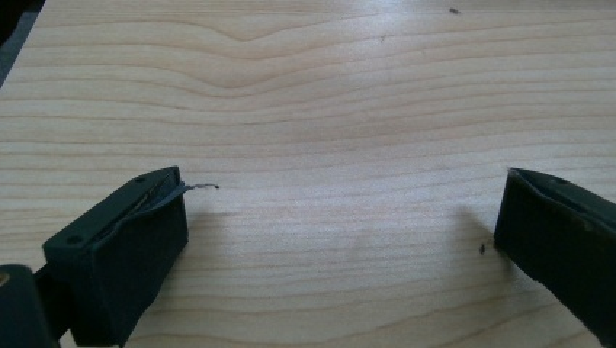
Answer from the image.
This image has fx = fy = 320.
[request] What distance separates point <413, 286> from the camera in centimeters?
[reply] 9.3 centimetres
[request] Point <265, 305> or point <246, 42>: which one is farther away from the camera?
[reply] point <246, 42>
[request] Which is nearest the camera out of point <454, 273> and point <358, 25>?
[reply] point <454, 273>
